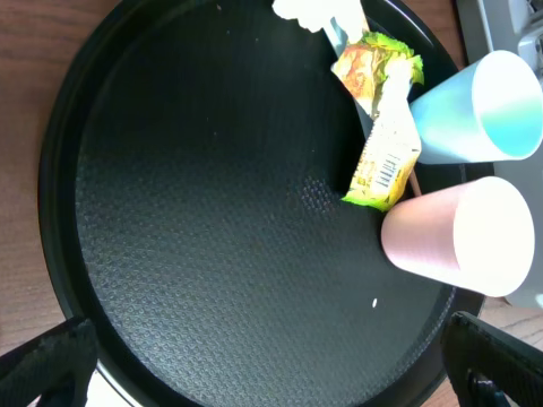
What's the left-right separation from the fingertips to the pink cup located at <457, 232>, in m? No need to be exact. Taken left-right from the claw, the pink cup located at <457, 232> is located 0.11 metres to the right.
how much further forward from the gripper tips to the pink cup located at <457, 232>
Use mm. The forward offset of the pink cup located at <457, 232> from the gripper's fingertips along the approach axis is 123 millimetres.
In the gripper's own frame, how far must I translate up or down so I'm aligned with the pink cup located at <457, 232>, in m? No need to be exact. For the arm to point straight at the pink cup located at <457, 232>, its up/down shift in the gripper's frame is 0.04 metres down.
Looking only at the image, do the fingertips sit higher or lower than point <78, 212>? In the image, the fingertips appear lower than point <78, 212>.
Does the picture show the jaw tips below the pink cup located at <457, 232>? Yes.
